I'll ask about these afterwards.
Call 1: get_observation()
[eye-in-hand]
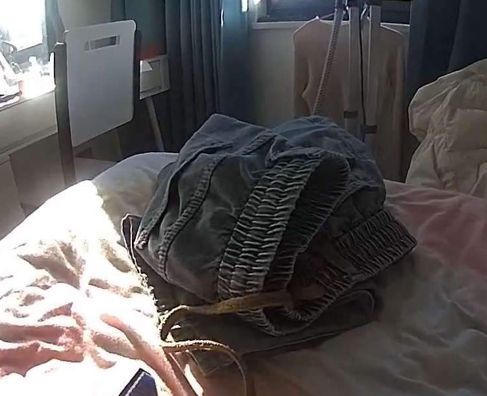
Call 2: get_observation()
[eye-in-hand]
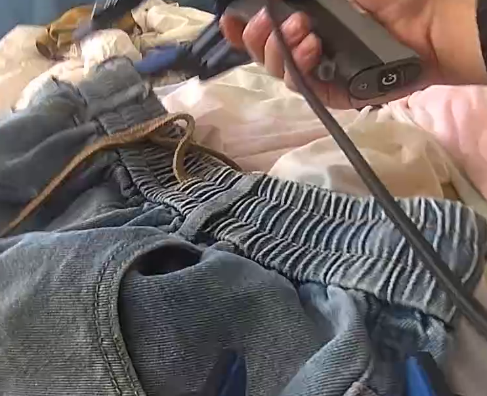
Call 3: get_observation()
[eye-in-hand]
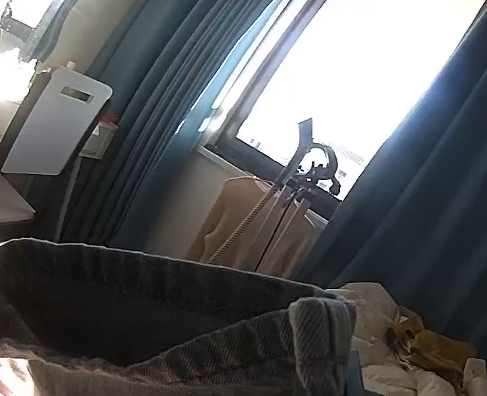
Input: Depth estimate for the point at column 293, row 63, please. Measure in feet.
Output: I'd estimate 5.8ft.
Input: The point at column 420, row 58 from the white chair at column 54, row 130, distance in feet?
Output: It comes to 4.7ft.
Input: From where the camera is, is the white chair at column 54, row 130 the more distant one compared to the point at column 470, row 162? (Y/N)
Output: N
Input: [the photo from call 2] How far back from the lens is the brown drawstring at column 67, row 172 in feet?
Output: Roughly 0.8ft.
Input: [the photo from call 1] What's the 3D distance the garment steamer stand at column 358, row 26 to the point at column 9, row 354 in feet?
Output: Estimated: 3.9ft.
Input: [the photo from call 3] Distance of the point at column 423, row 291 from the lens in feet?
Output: Roughly 4.5ft.
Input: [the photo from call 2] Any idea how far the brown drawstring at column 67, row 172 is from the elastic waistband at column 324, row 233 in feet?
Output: About 0.5ft.
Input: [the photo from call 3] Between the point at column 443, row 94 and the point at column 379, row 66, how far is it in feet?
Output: Approximately 1.1ft.
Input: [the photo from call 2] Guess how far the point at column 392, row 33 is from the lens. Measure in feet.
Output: Roughly 0.6ft from the viewpoint.
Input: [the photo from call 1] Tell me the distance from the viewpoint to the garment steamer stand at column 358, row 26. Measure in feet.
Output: The depth is 3.7ft.
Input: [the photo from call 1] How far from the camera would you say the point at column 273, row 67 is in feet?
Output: Close to 5.2ft.
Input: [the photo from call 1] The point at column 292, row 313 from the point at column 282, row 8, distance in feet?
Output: Approximately 5.3ft.
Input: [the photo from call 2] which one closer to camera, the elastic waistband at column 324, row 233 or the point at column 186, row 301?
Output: The point at column 186, row 301 is nearer the lens.
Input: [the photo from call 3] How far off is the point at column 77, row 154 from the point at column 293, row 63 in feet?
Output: I'd say 3.3ft.
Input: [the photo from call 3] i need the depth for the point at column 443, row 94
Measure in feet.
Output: I'd estimate 4.5ft.
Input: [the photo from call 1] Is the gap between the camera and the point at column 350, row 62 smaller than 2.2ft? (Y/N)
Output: N
